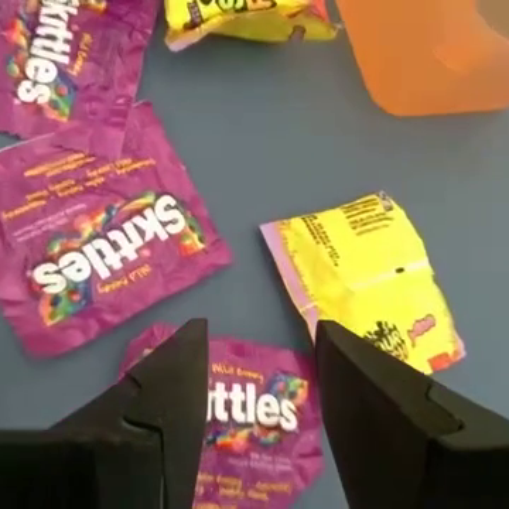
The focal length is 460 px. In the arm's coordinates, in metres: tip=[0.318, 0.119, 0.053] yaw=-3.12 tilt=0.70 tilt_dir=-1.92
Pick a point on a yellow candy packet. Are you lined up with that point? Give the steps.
Yellow candy packet: pixel (348, 249)
Spot straight below the gripper: (201, 354)
Error right in the picture: about 0.061 m
Error up in the picture: about 0.044 m
Picture right, in the arm's axes = (cos(yaw), sin(yaw)) = (cos(-3.12), sin(-3.12)) = (-1.000, -0.022)
Picture up, in the arm's axes = (-sin(yaw), cos(yaw)) = (0.022, -1.000)
Move = error right * picture right + error up * picture up = 0.061 * (-1.000, -0.022) + 0.044 * (0.022, -1.000) = (-0.060, -0.045) m
New position = tip + move = (0.318, 0.119) + (-0.060, -0.045) = (0.258, 0.074) m
Length of the move = sqrt((-0.060)^2 + (-0.045)^2) = 0.075 m
Lined up (within 0.02 m)? 0.075 >= 0.02, so no
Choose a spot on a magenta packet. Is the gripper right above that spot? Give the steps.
Magenta packet: pixel (86, 226)
Spot straight below the gripper: (201, 354)
Error right in the picture: about -0.044 m
Error up in the picture: about 0.042 m
Picture right, in the arm's axes = (cos(yaw), sin(yaw)) = (cos(-3.12), sin(-3.12)) = (-1.000, -0.022)
Picture up, in the arm's axes = (-sin(yaw), cos(yaw)) = (0.022, -1.000)
Move = error right * picture right + error up * picture up = -0.044 * (-1.000, -0.022) + 0.042 * (0.022, -1.000) = (0.045, -0.041) m
New position = tip + move = (0.318, 0.119) + (0.045, -0.041) = (0.363, 0.078) m
Length of the move = sqrt(0.045^2 + (-0.041)^2) = 0.061 m
Lined up (within 0.02 m)? 0.061 >= 0.02, so no
